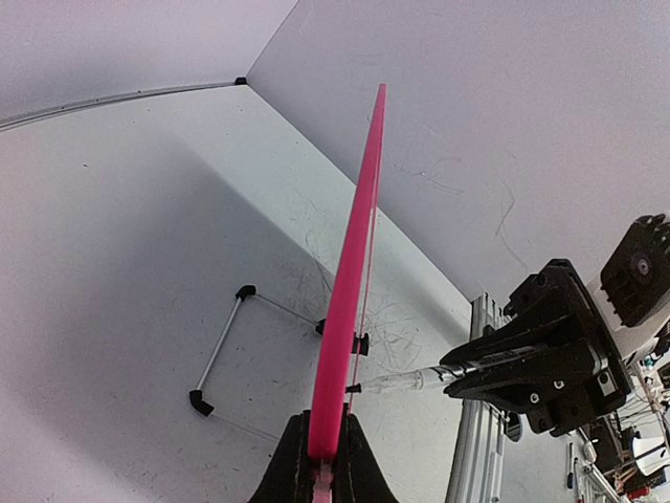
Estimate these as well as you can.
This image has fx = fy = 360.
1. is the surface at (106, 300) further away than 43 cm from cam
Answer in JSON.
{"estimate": false}
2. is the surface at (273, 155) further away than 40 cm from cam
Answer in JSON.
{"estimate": true}
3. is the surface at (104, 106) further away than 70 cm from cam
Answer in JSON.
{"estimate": false}
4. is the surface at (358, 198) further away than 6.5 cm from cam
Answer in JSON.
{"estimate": true}
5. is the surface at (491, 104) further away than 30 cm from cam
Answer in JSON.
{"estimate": true}
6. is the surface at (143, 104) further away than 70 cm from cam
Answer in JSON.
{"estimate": false}
